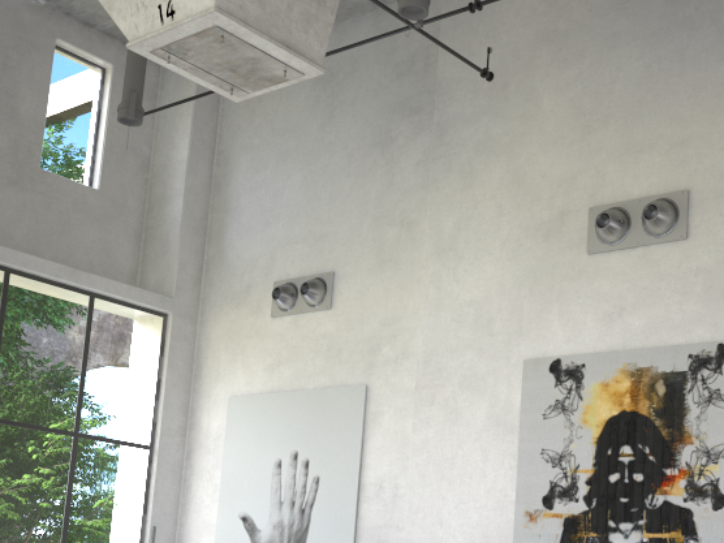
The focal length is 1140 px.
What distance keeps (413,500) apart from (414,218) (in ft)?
11.0

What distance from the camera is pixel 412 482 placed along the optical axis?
11547 mm

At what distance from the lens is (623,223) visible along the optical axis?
10.5 metres

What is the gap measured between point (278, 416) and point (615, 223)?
514 centimetres

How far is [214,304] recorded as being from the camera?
15.2 metres

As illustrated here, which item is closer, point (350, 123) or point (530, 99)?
point (530, 99)

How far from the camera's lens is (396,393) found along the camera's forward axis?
12610 millimetres

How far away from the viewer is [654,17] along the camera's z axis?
36.3 ft

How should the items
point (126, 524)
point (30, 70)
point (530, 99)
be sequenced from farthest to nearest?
point (126, 524) → point (30, 70) → point (530, 99)

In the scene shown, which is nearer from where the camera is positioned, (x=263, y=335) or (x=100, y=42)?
(x=263, y=335)

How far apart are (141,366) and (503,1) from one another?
83.6 ft

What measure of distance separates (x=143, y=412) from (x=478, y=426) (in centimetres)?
2565

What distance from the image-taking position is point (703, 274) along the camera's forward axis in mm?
9951

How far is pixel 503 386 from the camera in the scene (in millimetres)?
11093

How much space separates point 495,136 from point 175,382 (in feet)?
18.1

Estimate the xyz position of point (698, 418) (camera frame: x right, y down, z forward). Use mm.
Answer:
(2880, 1248, 9577)

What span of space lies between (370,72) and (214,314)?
3685 millimetres

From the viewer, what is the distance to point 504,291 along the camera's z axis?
11394mm

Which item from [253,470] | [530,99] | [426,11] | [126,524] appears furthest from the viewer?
[126,524]

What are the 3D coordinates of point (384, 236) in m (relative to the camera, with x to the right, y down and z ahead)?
(0.27, -0.39, 13.37)

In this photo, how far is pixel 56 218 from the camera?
48.8 feet

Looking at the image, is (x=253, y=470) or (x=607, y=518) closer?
(x=607, y=518)

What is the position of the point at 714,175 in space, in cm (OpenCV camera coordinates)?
(312, -85, 1016)
